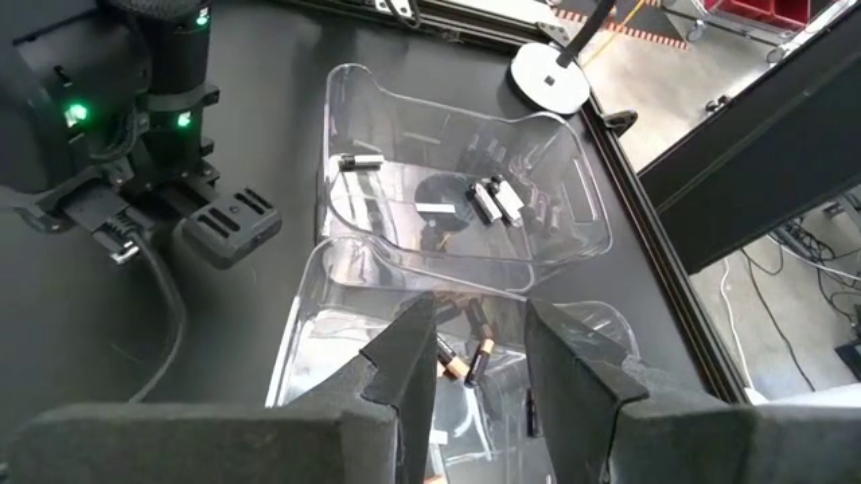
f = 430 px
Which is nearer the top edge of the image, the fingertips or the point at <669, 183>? The point at <669, 183> is nearer the top of the image than the fingertips.
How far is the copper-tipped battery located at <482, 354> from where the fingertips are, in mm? The copper-tipped battery located at <482, 354> is 276mm away.
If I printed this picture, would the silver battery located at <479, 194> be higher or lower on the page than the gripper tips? The silver battery located at <479, 194> is higher in the picture.
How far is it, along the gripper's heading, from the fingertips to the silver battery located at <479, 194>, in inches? The silver battery located at <479, 194>: 14.5in.
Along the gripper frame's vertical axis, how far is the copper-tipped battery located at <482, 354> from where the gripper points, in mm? Move 164mm down.
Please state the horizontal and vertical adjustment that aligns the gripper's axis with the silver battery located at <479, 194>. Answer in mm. You'd move 34mm right and 59mm down.
